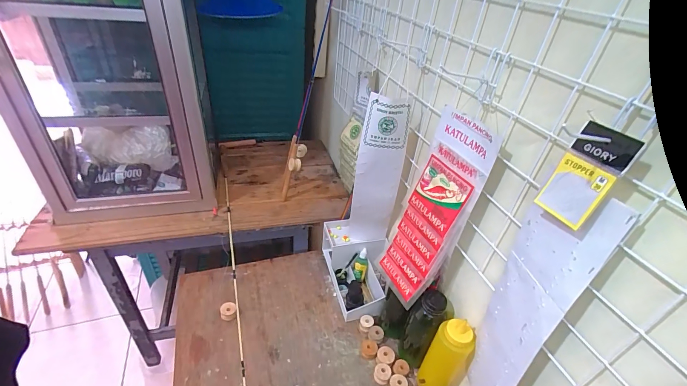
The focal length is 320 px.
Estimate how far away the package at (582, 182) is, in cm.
31.4
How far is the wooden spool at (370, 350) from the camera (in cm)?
67.2
